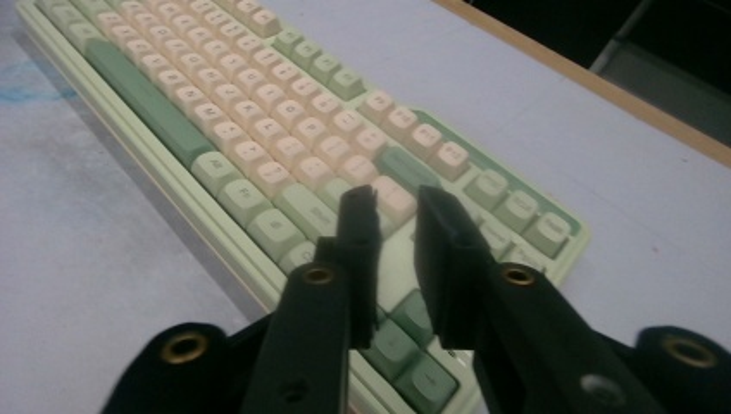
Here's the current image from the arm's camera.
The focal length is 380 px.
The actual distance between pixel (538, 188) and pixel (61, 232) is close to 10 in.
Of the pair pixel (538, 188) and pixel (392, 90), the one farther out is pixel (392, 90).
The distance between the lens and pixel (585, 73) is 17 in.
